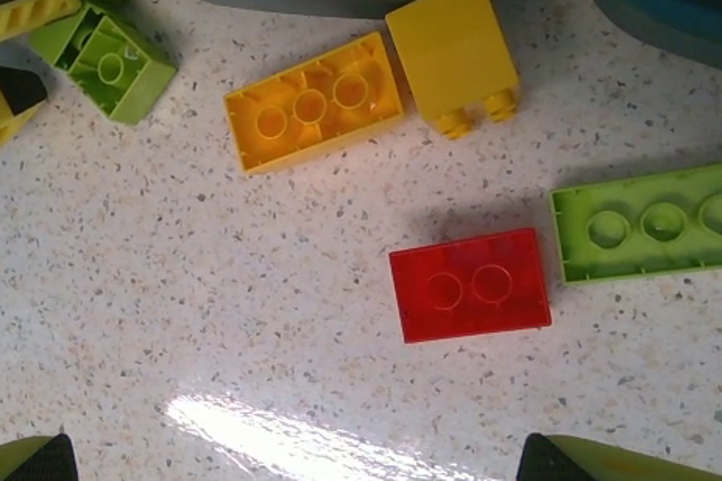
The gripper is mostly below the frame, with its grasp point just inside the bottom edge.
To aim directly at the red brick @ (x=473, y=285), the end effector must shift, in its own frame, down.
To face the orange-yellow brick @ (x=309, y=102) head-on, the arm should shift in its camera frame up.
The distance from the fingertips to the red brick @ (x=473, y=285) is 12.5 centimetres.
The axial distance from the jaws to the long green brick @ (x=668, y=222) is 10.5 centimetres.
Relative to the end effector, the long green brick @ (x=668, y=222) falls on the right.
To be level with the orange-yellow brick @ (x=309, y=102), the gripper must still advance 15.4 centimetres.
